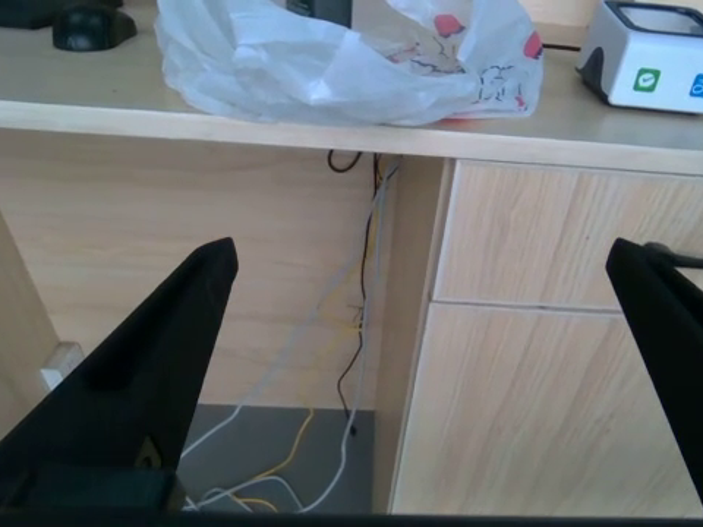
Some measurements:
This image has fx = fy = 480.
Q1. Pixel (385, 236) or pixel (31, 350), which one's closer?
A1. Pixel (385, 236).

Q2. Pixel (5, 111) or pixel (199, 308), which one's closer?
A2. Pixel (199, 308).

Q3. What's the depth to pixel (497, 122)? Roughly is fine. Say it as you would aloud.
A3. Three hundred forty-seven millimetres.

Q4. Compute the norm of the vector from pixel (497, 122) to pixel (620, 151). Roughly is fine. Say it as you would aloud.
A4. Ninety millimetres.

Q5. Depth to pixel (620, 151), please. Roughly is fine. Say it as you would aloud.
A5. Three hundred twenty-nine millimetres.

